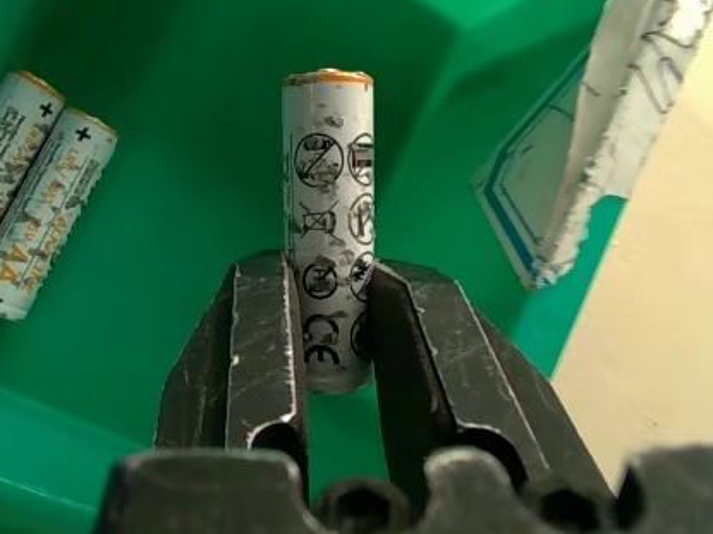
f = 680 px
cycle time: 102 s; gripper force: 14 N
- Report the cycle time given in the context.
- 102 seconds
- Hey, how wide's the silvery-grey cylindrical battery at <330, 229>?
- ~13 mm
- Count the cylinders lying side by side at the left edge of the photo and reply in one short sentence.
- There are two of them.
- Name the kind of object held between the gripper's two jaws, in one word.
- Battery
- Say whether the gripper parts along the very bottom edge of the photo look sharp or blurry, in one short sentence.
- They look blurry.
